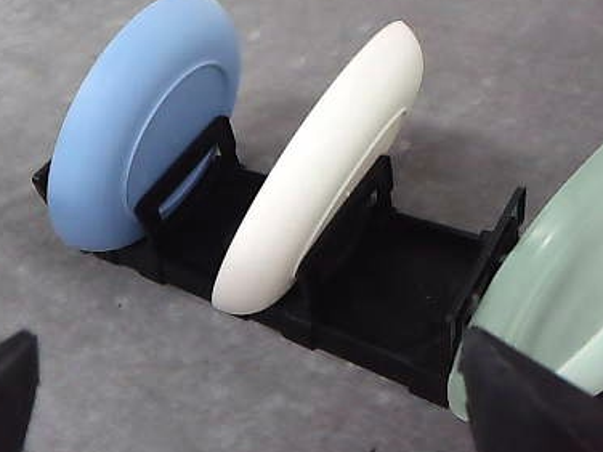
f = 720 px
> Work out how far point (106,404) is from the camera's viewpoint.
468 millimetres.
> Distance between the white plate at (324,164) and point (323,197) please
16 millimetres.
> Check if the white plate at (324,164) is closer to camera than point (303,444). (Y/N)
Y.
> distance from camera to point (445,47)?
658 millimetres.
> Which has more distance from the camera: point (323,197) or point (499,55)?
Point (499,55).
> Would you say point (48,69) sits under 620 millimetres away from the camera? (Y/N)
N.
